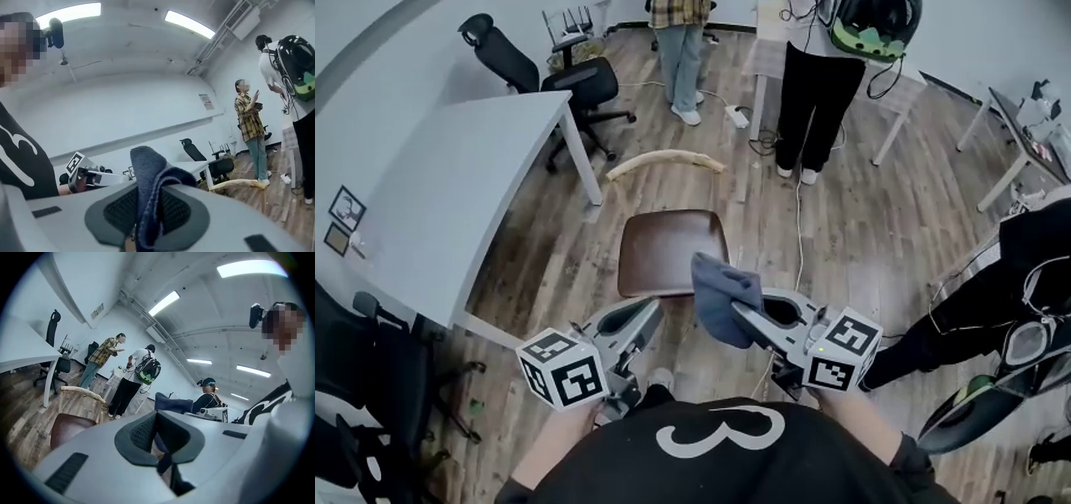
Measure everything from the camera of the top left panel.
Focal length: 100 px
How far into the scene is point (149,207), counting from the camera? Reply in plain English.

Approximately 7 centimeters.

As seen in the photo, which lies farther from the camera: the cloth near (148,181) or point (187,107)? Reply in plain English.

Probably point (187,107).

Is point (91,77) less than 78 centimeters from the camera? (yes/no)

No

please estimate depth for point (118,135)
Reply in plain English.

Depth: 159 centimeters.

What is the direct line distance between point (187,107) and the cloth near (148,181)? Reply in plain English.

Just about 252 centimeters.

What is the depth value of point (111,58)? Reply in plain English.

It's 167 centimeters away.

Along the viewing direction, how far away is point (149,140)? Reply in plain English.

Estimated at 190 centimeters.

